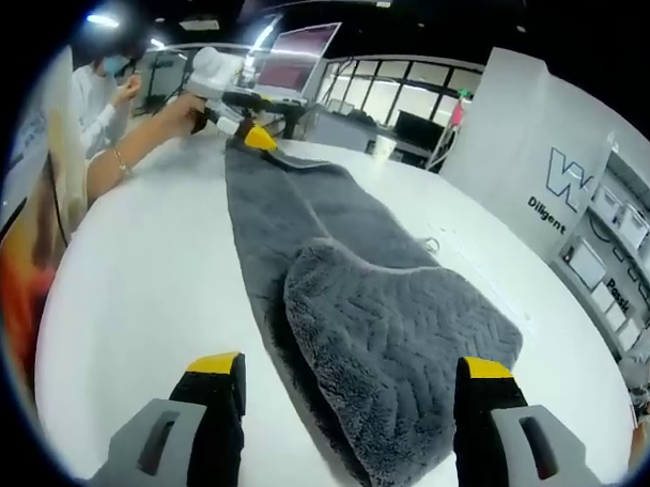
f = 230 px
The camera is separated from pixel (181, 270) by one hundred sixty-seven millimetres.
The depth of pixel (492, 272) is three hundred twenty-four millimetres.
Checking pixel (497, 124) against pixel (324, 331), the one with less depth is pixel (324, 331).
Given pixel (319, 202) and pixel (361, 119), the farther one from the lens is pixel (361, 119).
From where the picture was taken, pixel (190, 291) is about one hundred fifty-five millimetres away.
